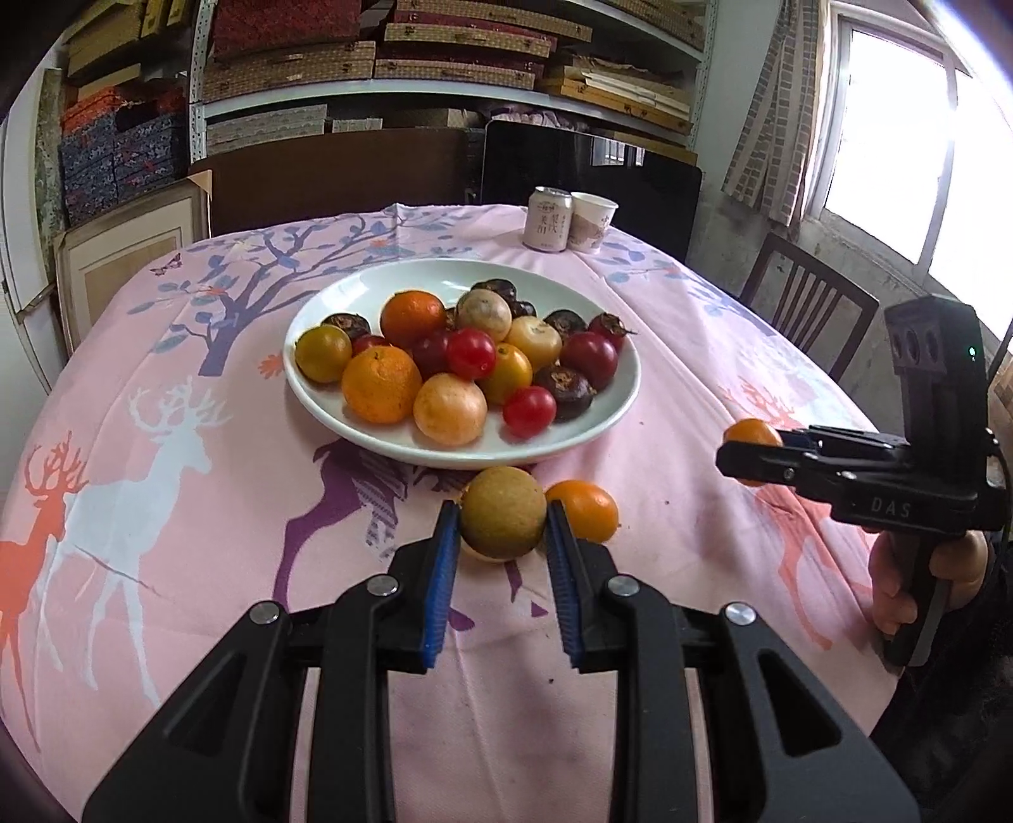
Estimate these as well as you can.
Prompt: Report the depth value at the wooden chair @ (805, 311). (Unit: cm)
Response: It's 73 centimetres away.

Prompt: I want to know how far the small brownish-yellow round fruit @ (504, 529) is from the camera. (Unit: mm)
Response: It's 109 millimetres away.

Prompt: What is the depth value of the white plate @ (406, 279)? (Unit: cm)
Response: It's roughly 34 centimetres from the lens.

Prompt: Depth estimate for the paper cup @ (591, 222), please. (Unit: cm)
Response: The paper cup @ (591, 222) sits about 51 centimetres away.

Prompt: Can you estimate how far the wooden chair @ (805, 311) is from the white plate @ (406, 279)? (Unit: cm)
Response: Somewhere around 94 centimetres.

